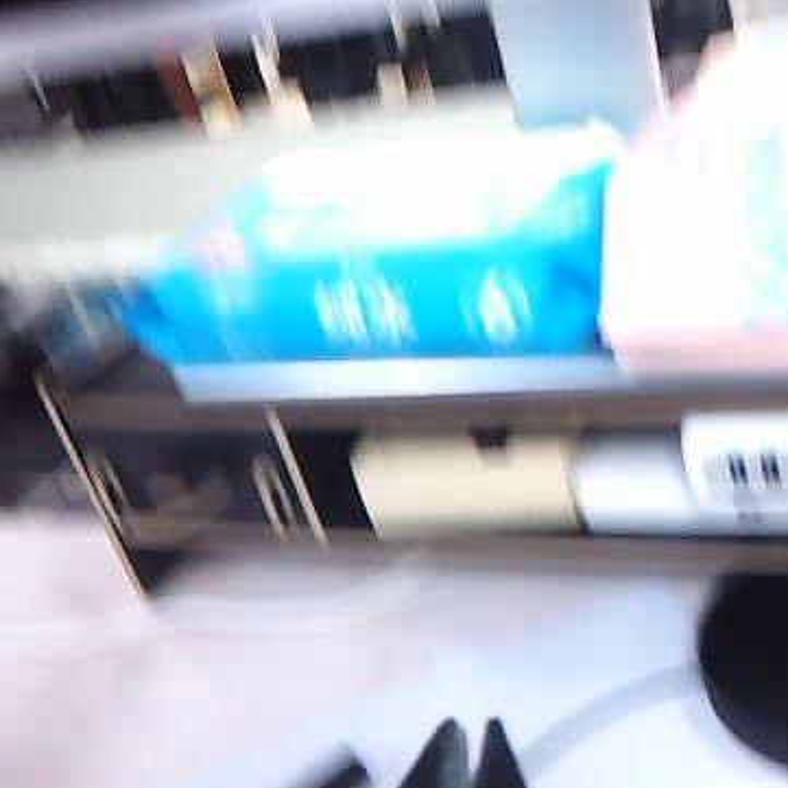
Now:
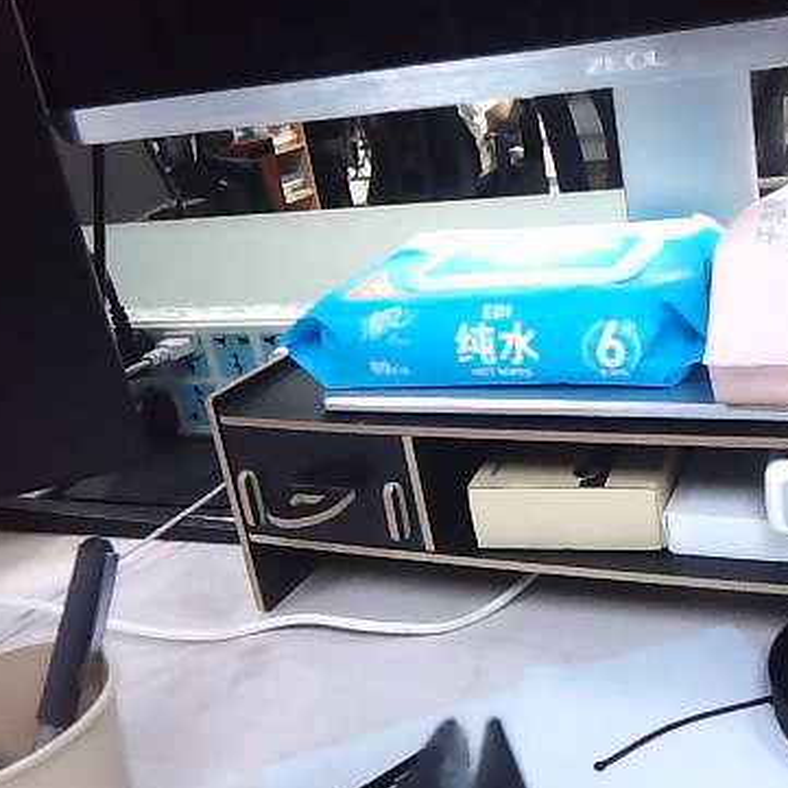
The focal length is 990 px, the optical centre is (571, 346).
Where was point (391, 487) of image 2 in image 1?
[265, 471]
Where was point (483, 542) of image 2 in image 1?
[378, 524]
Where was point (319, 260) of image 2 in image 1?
[182, 187]
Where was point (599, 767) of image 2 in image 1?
hidden
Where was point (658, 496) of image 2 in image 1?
[566, 465]
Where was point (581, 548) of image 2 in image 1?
[489, 528]
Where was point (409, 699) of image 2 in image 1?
[311, 706]
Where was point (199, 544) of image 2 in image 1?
[80, 524]
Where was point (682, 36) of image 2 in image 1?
out of view
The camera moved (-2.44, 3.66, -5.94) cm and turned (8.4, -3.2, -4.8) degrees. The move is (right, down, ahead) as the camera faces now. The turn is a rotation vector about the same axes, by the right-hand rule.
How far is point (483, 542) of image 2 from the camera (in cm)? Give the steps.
In image 1: (378, 524)
Lens distortion: small
Corrected for the turn = (378, 524) rotated by (-8.4, 3.2, 4.8) degrees = (408, 661)
Shift in y = 661 - 542 = 119 px
Pixels from centre = 661 - 346 = 315 px
Depth = (focal length * move down - pixels from centre * move ahead) / shift = (990 * 3.66 - 315 * (-5.94)) / 119 = (3623.4 - (-1871.1)) / 119 = 5494.5 / 119 = 46.2 cm
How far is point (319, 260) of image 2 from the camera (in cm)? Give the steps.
In image 1: (182, 187)
Lens distortion: small
Corrected for the turn = (182, 187) rotated by (-8.4, 3.2, 4.8) degrees = (258, 307)
Shift in x = 258 - 319 = -61 px
Pixels from centre = 258 - 571 = -313 px
Depth = (focal length * move right - pixels from centre * move ahead) / shift = (990 * (-2.44) - (-313) * (-5.94)) / (-61) = (-2415.6 - 1859.22) / (-61) = -4274.82 / (-61) = 70.1 cm
